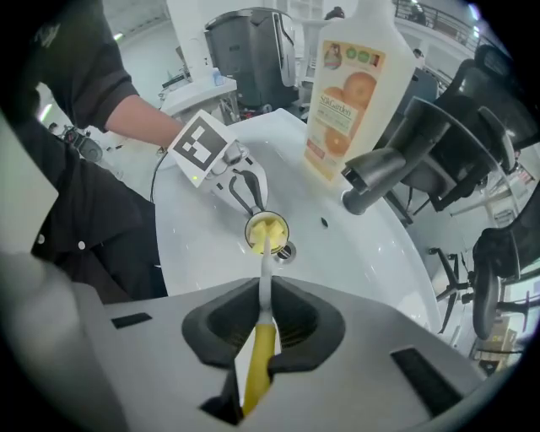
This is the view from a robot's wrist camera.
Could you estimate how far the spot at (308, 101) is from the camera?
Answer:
approximately 109 centimetres
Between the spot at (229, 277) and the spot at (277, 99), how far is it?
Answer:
approximately 152 centimetres
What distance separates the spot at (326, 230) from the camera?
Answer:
approximately 20 centimetres
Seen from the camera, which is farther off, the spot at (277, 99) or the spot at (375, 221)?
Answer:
the spot at (277, 99)
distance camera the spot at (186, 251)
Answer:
approximately 18 centimetres
